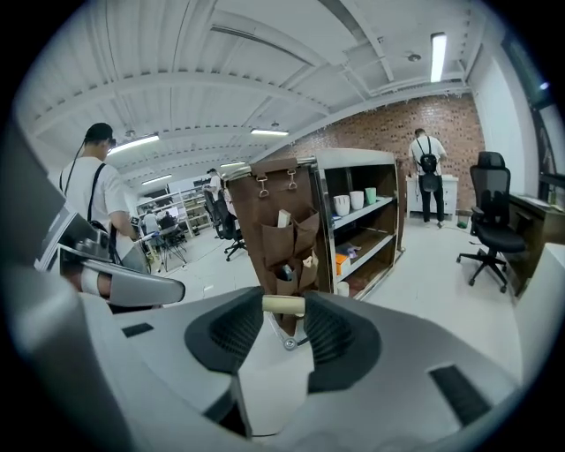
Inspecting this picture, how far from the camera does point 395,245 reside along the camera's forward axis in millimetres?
874

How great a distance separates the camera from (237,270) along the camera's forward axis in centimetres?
181.9

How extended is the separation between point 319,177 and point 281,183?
0.473ft

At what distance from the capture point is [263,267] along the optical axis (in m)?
0.455

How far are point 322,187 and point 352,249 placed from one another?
1.817ft

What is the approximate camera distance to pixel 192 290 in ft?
5.022

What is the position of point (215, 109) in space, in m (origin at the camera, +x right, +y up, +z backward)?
(-1.411, 2.425, -2.081)

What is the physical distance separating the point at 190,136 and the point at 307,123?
3320 mm

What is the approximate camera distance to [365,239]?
0.893 metres

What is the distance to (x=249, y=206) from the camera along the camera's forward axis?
39.6 cm

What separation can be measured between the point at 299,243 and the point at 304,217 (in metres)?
0.094

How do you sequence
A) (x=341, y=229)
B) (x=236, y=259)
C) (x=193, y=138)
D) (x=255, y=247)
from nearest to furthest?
1. (x=255, y=247)
2. (x=341, y=229)
3. (x=236, y=259)
4. (x=193, y=138)

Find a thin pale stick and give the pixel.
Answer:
[283, 304]

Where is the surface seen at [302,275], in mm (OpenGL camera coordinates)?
(74, -201, -504)

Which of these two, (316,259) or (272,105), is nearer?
(316,259)

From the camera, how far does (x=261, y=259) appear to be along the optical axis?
0.445 meters

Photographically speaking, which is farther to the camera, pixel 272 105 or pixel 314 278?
pixel 272 105

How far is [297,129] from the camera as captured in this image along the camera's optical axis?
3857 mm
